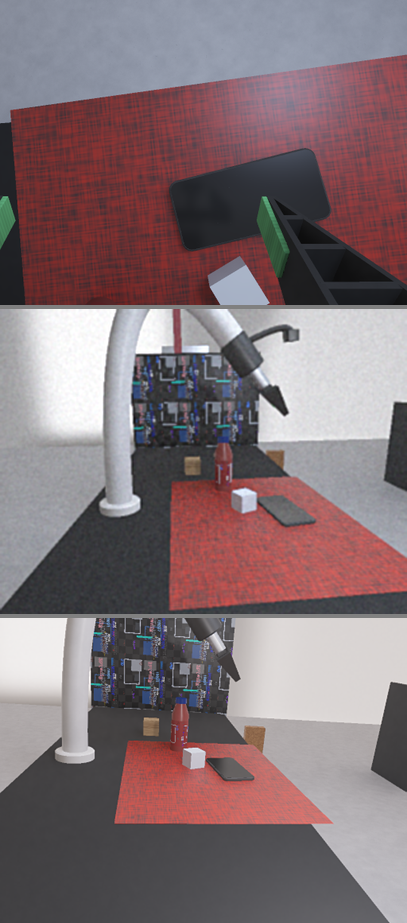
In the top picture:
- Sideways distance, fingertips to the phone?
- right by 9.0 centimetres
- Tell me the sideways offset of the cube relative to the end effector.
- right by 7.9 centimetres
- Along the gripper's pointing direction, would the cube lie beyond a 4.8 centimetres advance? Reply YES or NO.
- YES
